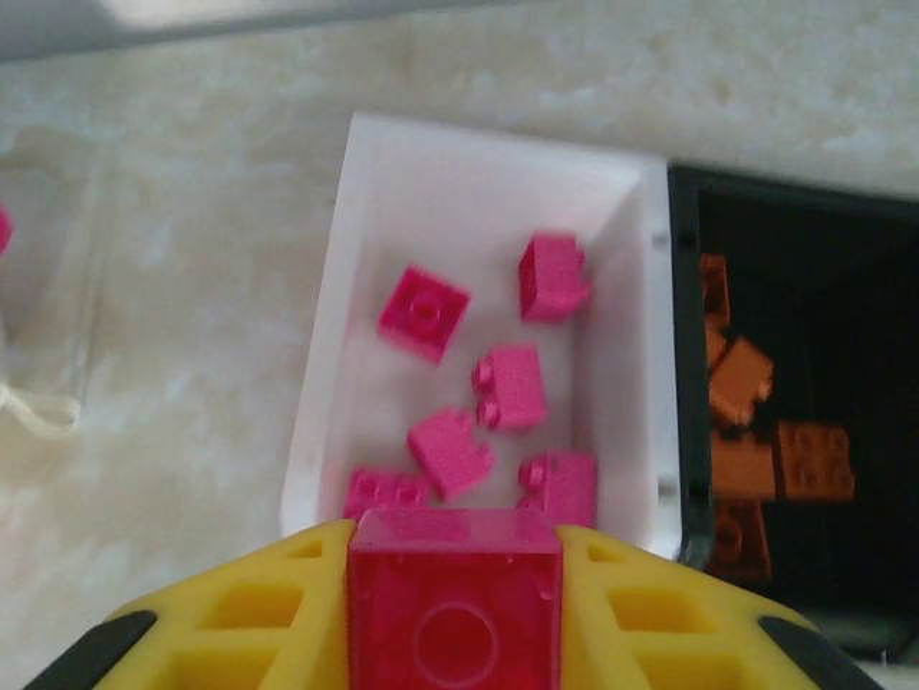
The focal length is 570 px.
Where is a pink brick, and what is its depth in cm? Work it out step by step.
Position in the image: (445, 449)
Opposite edges: (431, 417), (471, 487)
Apparent size = √((471 - 431)² + (487 - 417)²) = 81 px
Actual size ≈ 3.1 cm
Depth = focal length · actual size / apparent size = 570 · 3.1 / 81 = 21.8 cm
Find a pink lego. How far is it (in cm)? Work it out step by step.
Position in the image: (425, 308)
Opposite edges: (406, 348), (440, 279)
Apparent size = √((440 - 406)² + (348 - 279)²) = 77 px
Actual size ≈ 3.3 cm
Depth = focal length · actual size / apparent size = 570 · 3.3 / 77 = 24.4 cm
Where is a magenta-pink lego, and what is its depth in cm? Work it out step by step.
Position in the image: (506, 374)
Opposite edges: (504, 346), (514, 428)
Apparent size = √((514 - 504)² + (428 - 346)²) = 83 px
Actual size ≈ 3.4 cm
Depth = focal length · actual size / apparent size = 570 · 3.4 / 83 = 23.3 cm
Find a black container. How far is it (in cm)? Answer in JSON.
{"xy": [822, 262], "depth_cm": 25.6}
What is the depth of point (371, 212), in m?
0.209
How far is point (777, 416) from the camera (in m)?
0.270
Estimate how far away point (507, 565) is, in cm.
7.7
